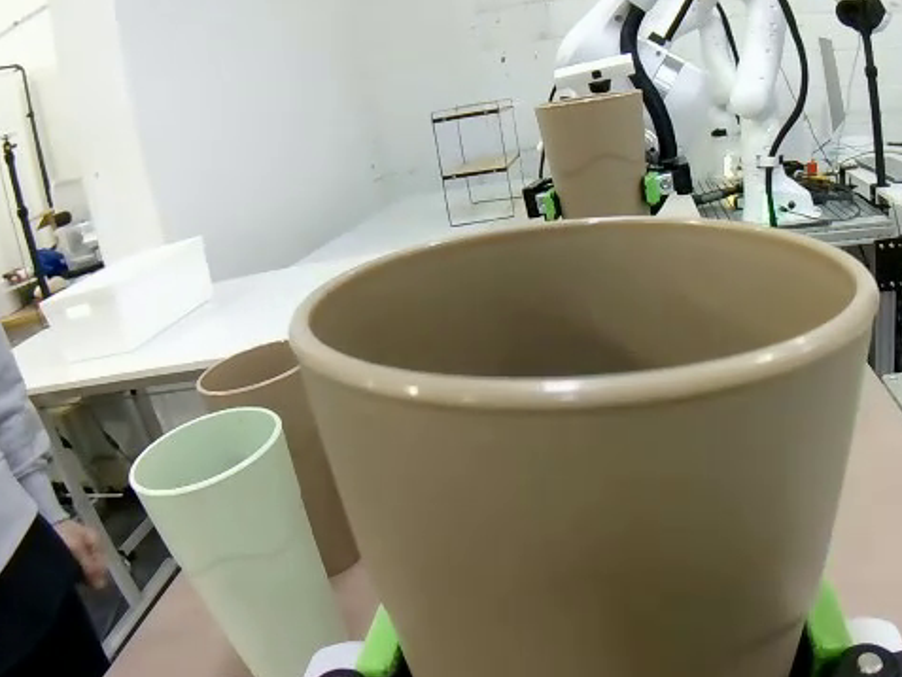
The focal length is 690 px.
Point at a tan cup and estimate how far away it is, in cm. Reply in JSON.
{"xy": [562, 409], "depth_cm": 6.5}
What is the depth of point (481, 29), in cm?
323.3
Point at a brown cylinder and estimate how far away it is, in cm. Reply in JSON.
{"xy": [590, 135], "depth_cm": 48.7}
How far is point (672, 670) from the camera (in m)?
0.084
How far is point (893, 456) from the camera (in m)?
0.490
